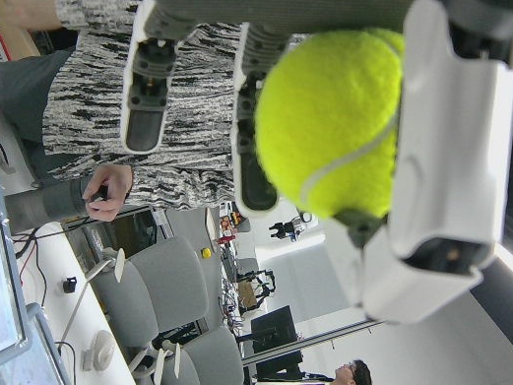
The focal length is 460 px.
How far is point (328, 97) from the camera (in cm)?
10.1
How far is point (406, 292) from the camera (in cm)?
8.4
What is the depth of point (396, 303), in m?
0.09
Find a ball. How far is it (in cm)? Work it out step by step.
Position in the image: (333, 134)
Endpoints: (318, 214), (334, 32)
Apparent size = sqrt((334 - 318)^2 + (214 - 32)^2) = 183 px
Actual size ≈ 4.3 cm
Distance = focal length * actual size / apparent size = 460 * 4.3 / 183 = 10.8 cm
